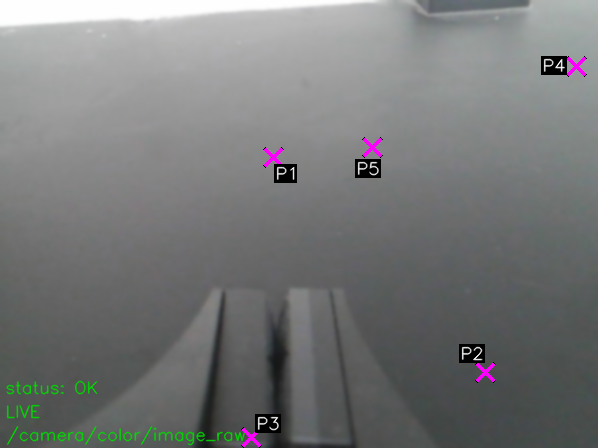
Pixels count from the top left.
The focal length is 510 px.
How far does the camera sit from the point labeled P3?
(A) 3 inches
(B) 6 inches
(A) 3 inches
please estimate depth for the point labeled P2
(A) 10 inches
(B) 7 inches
(A) 10 inches
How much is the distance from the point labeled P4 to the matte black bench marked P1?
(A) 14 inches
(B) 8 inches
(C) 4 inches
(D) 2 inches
(A) 14 inches
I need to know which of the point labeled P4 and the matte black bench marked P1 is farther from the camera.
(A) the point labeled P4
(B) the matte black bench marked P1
(A) the point labeled P4
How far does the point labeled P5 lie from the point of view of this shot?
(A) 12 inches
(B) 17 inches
(B) 17 inches
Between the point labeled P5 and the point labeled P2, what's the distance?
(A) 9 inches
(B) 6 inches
(A) 9 inches
